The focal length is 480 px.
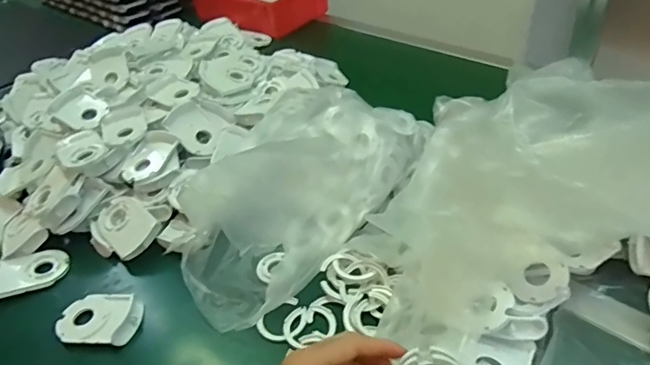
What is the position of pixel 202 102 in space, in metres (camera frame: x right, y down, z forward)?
(-0.179, -0.118, 0.708)

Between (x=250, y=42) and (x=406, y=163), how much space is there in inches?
23.32

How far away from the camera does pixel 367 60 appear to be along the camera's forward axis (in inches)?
49.72

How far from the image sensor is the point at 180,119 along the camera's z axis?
2.190ft

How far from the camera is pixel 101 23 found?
1236 mm

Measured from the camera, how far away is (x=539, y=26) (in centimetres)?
128.2

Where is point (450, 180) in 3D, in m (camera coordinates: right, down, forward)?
(0.128, -0.002, 0.494)

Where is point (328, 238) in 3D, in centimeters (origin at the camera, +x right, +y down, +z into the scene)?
(0.3, 6.2, 53.6)

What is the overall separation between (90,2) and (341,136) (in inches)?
36.60

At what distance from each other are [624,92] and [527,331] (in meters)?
0.257

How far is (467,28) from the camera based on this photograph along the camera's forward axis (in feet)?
5.607

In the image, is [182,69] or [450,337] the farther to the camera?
[182,69]

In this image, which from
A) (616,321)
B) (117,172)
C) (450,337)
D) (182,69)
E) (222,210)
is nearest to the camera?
(450,337)

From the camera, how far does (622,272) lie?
49.9 centimetres

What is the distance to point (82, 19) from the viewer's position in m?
1.296

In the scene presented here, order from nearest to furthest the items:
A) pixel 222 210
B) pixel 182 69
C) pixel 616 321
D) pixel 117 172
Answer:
pixel 616 321, pixel 222 210, pixel 117 172, pixel 182 69

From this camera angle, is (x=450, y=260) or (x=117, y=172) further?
(x=117, y=172)

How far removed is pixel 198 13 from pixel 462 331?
1.099 meters

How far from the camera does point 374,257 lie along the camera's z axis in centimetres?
52.4

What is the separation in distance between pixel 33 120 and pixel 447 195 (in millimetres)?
673

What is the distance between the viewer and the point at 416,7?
1.769 meters

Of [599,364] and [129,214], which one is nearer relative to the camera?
[599,364]

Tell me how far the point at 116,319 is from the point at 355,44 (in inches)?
37.29
